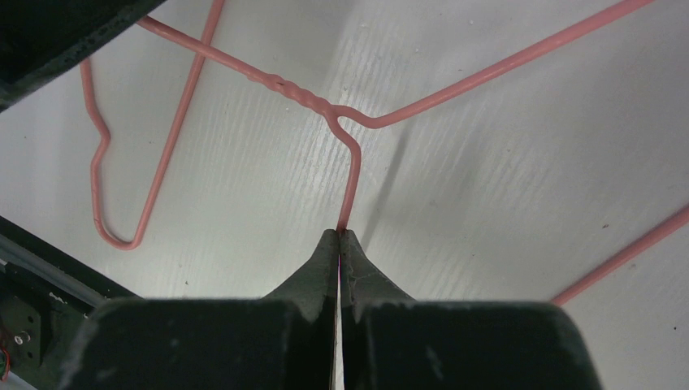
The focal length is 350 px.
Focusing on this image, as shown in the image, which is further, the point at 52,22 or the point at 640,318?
the point at 640,318

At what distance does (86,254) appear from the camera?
251mm

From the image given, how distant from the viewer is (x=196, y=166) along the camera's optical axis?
199mm

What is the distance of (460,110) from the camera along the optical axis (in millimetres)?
148

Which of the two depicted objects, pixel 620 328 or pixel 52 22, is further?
pixel 620 328

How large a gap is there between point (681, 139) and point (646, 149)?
0.41 inches

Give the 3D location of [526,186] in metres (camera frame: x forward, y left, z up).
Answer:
(0.149, -0.078, 0.004)

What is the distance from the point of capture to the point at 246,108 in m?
0.179

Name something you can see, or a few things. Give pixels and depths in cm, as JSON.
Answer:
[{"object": "hook stem", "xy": [351, 179], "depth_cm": 17.2}]

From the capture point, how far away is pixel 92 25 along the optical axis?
87 mm

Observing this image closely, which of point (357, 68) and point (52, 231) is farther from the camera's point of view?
point (52, 231)

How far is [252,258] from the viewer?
0.205 meters

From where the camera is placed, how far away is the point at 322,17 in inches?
6.08

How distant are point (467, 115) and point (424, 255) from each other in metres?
0.069

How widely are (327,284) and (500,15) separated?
0.121 meters

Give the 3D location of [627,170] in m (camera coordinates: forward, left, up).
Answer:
(0.136, -0.111, 0.010)

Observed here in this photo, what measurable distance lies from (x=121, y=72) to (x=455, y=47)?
0.586ft

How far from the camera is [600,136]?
135mm
